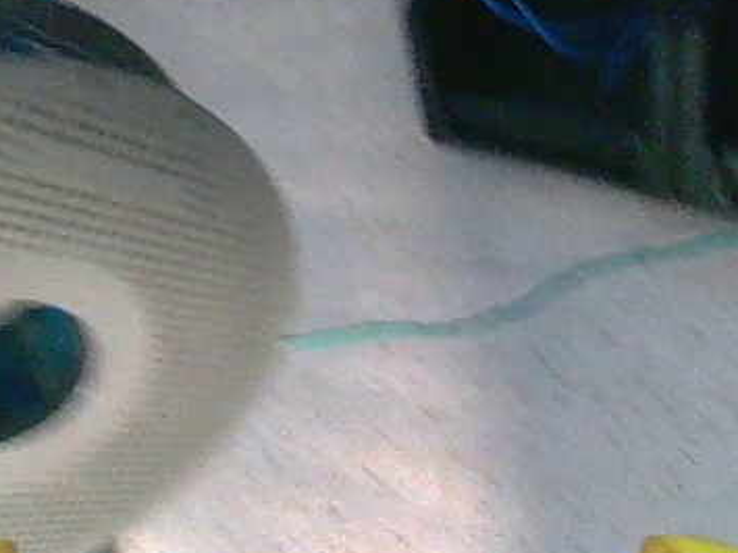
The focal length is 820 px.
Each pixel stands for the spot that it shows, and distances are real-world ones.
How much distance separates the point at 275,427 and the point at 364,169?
14.3cm

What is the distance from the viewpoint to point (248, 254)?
0.829ft

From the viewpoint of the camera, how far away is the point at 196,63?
1.862ft

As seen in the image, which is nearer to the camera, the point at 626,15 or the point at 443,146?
the point at 626,15

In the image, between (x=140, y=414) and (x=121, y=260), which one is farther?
(x=140, y=414)

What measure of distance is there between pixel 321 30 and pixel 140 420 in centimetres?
30.2

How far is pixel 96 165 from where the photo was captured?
0.677 ft

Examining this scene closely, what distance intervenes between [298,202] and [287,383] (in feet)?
0.339

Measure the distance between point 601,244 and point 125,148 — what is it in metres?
0.204

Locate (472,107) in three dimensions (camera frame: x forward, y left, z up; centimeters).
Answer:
(34.2, -4.3, 7.0)

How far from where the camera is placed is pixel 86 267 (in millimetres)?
220

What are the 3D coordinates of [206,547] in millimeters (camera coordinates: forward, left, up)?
(429, 87, -145)

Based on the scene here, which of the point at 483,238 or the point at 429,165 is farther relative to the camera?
the point at 429,165

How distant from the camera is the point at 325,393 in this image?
0.407m

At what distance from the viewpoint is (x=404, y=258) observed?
1.313ft

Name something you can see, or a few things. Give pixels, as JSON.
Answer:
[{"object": "green cable", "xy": [637, 256]}]

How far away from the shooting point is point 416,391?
373 mm

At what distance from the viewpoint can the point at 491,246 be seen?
370 millimetres
